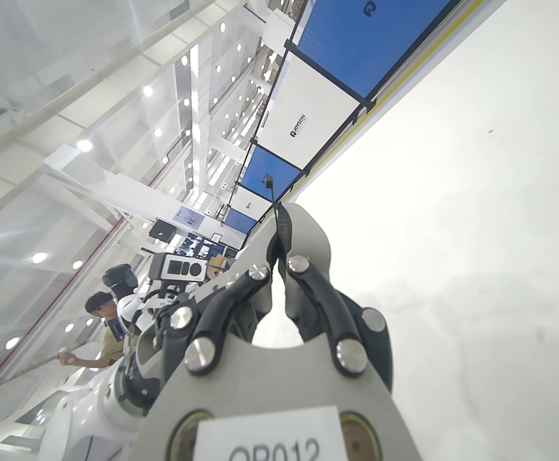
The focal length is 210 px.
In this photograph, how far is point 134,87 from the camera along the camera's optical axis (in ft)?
16.917

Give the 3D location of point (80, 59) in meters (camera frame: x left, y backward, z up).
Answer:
(4.632, -4.389, 3.687)

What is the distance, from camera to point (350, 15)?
5.489 ft

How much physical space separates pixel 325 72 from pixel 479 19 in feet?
3.940

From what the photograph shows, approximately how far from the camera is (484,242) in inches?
6.03

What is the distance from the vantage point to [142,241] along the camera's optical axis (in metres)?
6.250

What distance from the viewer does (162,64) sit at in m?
5.531

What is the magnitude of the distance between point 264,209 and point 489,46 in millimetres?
4624

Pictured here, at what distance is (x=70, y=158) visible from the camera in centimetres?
411.1

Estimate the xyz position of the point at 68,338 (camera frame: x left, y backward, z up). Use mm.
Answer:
(6186, -5553, -3425)

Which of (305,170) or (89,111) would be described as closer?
(305,170)

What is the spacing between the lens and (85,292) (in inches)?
225.07

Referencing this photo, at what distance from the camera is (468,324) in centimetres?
13.8

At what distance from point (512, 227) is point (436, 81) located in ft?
0.928

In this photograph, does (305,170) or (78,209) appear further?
(78,209)

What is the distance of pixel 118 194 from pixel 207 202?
2.477 metres
